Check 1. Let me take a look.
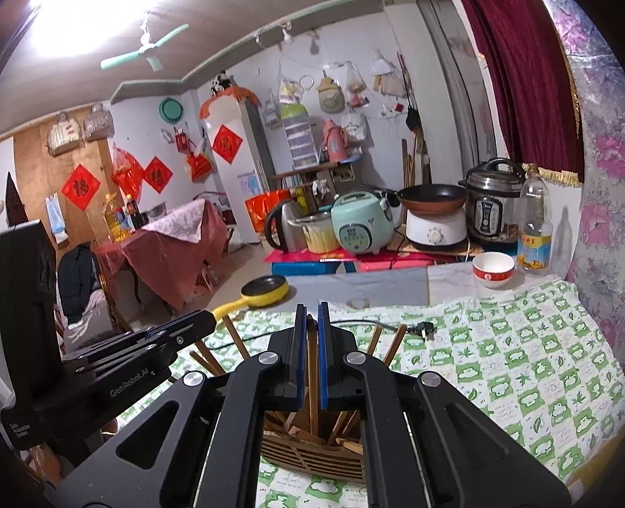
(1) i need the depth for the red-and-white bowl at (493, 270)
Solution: The estimated depth of the red-and-white bowl at (493, 270) from the camera is 0.47 metres.
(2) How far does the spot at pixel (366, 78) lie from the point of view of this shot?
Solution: From the viewpoint of this photo, the spot at pixel (366, 78) is 1.79 metres away.
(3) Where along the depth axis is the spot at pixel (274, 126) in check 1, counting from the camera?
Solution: The estimated depth of the spot at pixel (274, 126) in check 1 from the camera is 2.30 metres.
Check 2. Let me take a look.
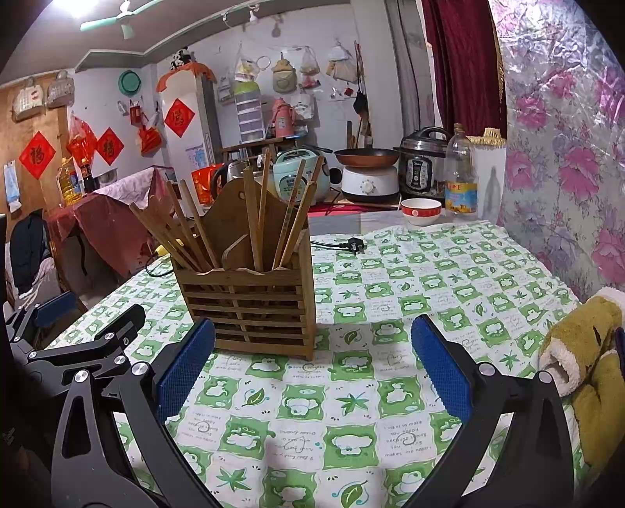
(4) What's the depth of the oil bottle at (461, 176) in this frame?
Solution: The camera sees the oil bottle at (461, 176) at a depth of 0.59 metres.
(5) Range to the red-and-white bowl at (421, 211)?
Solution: The camera depth at the red-and-white bowl at (421, 211) is 0.59 metres.
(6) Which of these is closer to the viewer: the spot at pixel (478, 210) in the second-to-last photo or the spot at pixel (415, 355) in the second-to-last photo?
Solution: Checking the spot at pixel (478, 210) in the second-to-last photo against the spot at pixel (415, 355) in the second-to-last photo, the one with less depth is the spot at pixel (415, 355) in the second-to-last photo.
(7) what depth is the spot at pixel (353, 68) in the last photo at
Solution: The estimated depth of the spot at pixel (353, 68) in the last photo from the camera is 1.80 metres.
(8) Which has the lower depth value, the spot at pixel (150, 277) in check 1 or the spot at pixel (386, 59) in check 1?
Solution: From the camera's viewpoint, the closer of the spot at pixel (150, 277) in check 1 and the spot at pixel (386, 59) in check 1 is the spot at pixel (150, 277) in check 1.
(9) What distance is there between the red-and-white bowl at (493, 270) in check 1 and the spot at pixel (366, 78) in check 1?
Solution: The red-and-white bowl at (493, 270) in check 1 and the spot at pixel (366, 78) in check 1 sit about 2.12 metres from each other.
